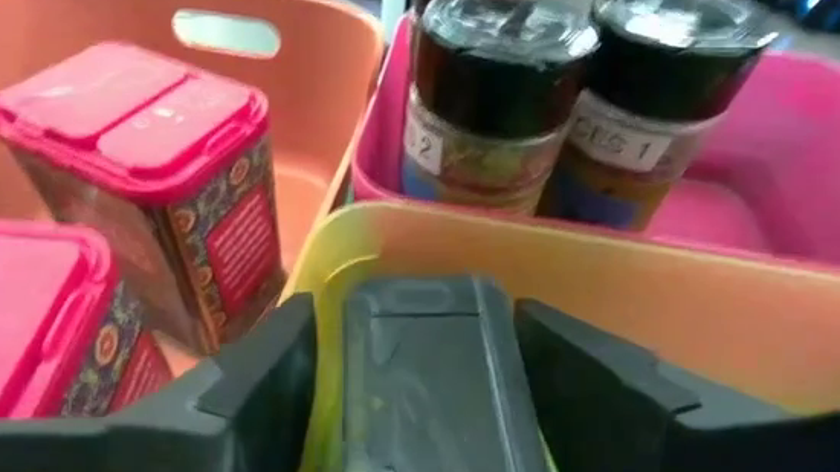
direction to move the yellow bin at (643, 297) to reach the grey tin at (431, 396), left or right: left
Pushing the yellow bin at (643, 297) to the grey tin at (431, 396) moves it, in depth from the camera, closer
